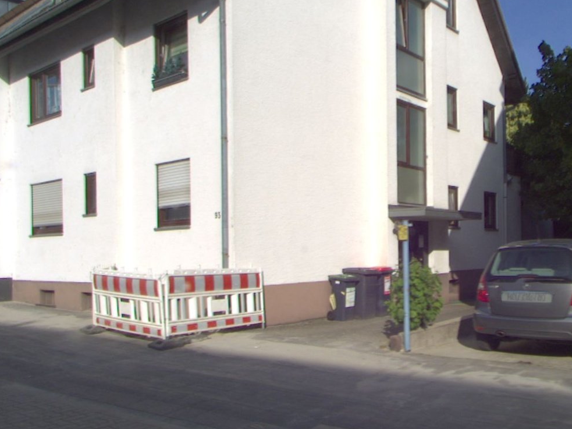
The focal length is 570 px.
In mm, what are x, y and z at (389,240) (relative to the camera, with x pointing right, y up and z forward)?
(2377, -566, 12878)

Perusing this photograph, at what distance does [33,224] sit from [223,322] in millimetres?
8306

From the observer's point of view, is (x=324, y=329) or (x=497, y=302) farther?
(x=324, y=329)

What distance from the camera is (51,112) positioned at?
15669mm

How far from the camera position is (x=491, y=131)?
18201mm

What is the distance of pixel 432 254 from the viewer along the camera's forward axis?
1429 centimetres

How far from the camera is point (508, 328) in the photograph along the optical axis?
7222mm

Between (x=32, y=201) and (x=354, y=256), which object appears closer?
(x=354, y=256)

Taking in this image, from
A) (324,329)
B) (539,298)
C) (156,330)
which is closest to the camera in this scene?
(539,298)

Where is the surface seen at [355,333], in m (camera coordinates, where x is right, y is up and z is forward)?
(1.18, -1.94, 9.54)

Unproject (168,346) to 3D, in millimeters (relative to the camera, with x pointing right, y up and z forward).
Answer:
(-1739, -1916, 8806)

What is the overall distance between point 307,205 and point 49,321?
556 cm

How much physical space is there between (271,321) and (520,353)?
4.78m

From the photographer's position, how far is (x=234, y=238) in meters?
10.5

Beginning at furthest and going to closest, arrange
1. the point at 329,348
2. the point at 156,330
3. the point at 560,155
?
the point at 560,155 → the point at 156,330 → the point at 329,348

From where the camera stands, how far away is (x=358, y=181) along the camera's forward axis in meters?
12.9

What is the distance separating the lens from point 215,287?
32.0 feet

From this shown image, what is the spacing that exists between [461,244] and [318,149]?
6508 mm

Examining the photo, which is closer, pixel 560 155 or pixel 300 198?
pixel 300 198

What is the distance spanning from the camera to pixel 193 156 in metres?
11.4

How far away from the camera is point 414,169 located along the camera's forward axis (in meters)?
14.0

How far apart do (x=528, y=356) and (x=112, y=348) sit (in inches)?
243

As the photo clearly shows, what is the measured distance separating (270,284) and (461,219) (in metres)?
5.84
